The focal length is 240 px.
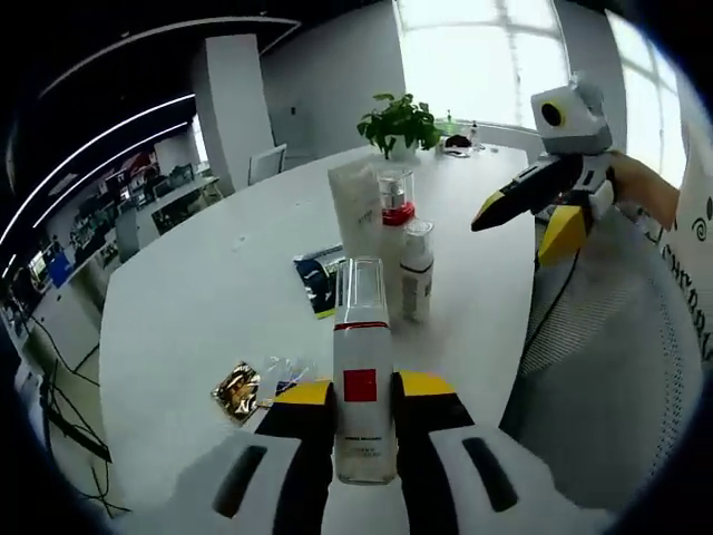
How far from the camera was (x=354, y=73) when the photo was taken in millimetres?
2079

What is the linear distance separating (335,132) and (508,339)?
308.5 centimetres

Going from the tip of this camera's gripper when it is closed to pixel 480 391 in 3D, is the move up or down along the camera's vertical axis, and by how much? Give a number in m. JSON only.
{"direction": "down", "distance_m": 0.071}

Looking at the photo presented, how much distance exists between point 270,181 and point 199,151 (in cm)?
482.3

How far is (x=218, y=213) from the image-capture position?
2.528ft

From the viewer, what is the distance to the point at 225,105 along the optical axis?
6.137ft

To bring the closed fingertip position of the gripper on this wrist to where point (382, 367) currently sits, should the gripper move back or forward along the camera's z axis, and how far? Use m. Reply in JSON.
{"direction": "back", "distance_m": 0.024}

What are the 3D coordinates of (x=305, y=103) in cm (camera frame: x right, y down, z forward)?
(-76.5, -223.4, 259.6)

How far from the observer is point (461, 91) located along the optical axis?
1.711 metres

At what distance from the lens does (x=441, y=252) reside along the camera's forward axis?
14.88 inches

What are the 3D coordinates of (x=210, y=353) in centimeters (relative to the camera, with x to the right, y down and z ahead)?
(-20.6, 11.8, 25.5)

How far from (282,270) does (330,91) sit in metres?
2.962

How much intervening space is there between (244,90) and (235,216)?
2.512m

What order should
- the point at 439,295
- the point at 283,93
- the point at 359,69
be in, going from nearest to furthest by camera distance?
the point at 439,295
the point at 359,69
the point at 283,93

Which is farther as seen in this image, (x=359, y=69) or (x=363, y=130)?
(x=359, y=69)

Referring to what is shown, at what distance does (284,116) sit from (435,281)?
362.7 cm

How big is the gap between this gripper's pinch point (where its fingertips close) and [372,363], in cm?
2.7

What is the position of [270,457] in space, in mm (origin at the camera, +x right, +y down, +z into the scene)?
(-26, 54, 46)

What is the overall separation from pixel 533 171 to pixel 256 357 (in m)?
0.371

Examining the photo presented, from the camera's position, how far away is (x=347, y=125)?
2544mm

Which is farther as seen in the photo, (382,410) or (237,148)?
(237,148)

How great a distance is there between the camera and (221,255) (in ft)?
1.564

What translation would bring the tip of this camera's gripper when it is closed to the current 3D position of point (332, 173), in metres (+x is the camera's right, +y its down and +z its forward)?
(-0.017, -0.114, 0.027)

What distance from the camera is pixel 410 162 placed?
96.9cm

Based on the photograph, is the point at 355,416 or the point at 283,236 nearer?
the point at 355,416

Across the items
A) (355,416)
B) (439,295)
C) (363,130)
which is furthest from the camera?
(363,130)

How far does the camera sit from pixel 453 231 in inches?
16.95
